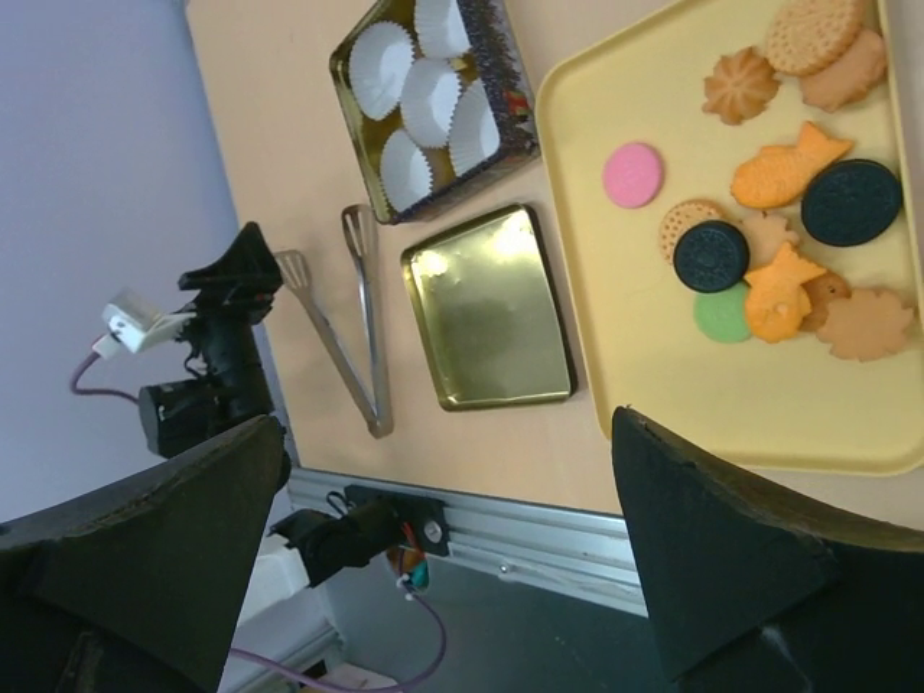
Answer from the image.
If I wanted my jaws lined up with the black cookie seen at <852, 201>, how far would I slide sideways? Right by 215 mm.
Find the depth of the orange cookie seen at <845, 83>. 297 mm.
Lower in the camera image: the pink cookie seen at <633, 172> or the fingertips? The fingertips.
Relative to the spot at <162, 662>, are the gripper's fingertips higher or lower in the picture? Higher.
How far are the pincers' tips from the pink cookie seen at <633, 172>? 317 mm.
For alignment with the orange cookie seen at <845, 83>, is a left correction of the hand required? No.
